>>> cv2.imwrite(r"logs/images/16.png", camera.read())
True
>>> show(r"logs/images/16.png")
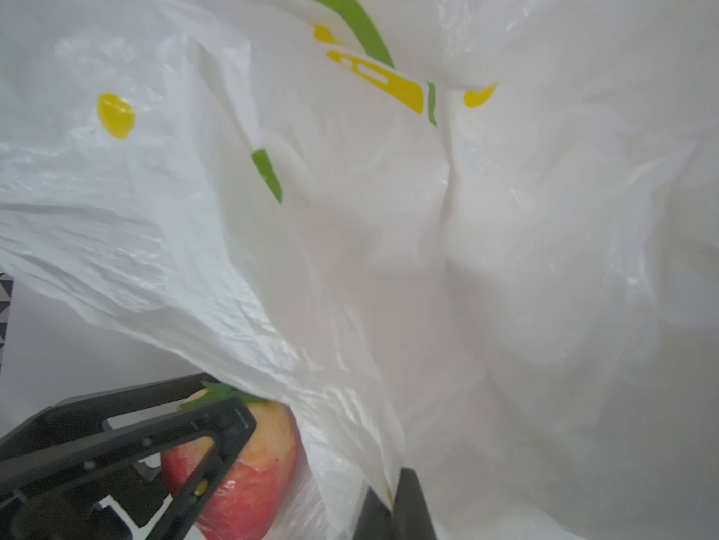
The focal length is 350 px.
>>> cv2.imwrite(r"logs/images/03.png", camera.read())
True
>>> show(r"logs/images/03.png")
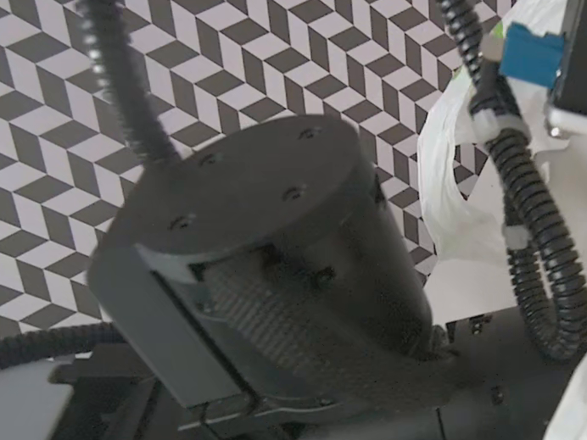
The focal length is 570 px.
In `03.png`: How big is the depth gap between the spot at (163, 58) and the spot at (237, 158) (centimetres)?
42.3cm.
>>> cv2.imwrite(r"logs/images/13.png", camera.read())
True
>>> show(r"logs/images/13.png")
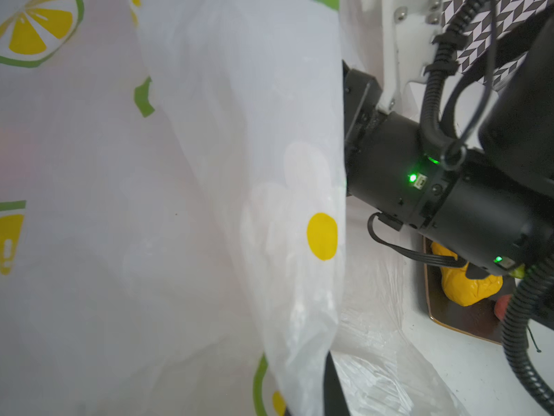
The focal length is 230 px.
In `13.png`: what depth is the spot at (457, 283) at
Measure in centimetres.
25.5cm.
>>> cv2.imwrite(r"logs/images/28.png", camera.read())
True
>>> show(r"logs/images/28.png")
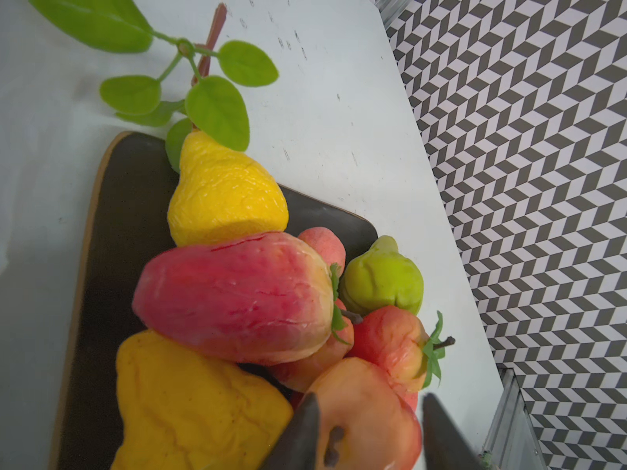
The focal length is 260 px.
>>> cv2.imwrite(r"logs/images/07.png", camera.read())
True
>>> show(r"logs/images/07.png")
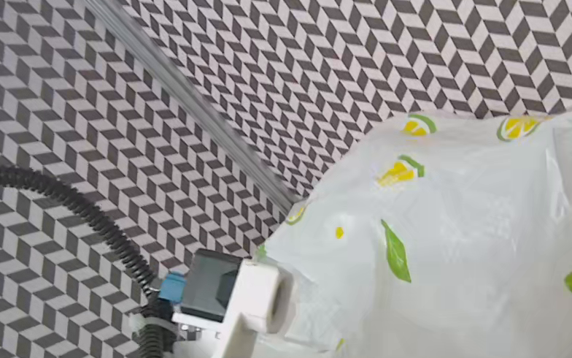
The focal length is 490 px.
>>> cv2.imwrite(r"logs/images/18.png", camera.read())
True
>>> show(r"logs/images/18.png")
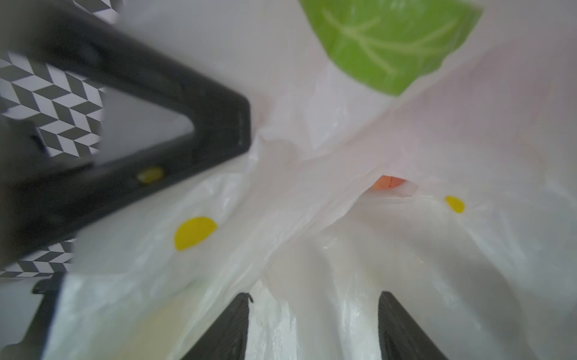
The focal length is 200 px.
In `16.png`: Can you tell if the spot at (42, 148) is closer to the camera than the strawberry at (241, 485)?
Yes.
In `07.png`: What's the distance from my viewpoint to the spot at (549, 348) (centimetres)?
37.9cm.
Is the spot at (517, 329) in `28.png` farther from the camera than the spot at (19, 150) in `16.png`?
Yes.
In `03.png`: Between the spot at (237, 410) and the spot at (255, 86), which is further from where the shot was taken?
The spot at (255, 86).
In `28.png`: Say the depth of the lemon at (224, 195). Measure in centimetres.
13.5cm.
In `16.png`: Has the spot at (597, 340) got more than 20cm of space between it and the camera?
No.
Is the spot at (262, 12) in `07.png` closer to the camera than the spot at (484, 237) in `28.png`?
No.
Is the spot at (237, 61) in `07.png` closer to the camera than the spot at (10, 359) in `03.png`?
No.
